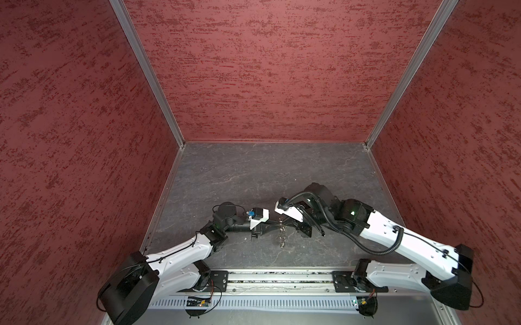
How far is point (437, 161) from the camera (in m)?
0.781
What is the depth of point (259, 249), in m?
0.833
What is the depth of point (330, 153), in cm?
119.5
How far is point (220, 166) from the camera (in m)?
1.121
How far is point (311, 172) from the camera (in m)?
1.103
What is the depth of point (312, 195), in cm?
51.0
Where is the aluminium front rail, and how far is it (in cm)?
(323, 280), 76.7 cm
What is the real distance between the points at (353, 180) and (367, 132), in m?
0.355
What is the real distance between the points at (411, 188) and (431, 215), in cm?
14.7
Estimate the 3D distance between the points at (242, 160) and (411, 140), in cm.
86.0
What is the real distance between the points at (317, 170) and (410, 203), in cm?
45.5
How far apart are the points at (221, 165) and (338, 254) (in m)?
0.736
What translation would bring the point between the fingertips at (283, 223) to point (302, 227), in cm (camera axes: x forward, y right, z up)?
-9.0, 5.2, 1.7
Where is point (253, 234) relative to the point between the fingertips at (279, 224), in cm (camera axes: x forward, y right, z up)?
-5.6, -9.1, -1.3
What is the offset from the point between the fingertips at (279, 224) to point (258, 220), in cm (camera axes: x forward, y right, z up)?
-8.1, -7.2, 4.0
